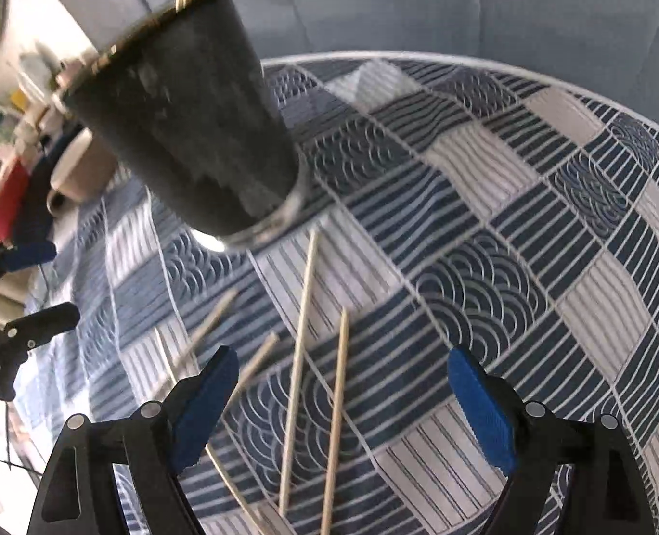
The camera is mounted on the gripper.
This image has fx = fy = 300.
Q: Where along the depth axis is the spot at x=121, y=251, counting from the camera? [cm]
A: Around 25.5cm.
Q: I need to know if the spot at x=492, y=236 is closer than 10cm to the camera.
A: no
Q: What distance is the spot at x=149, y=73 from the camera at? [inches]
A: Estimated at 3.4in.
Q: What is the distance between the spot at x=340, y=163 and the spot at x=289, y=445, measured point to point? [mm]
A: I'd say 208mm.
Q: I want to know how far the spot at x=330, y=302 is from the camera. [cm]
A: 18.7cm or so.
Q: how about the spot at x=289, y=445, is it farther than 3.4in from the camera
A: yes
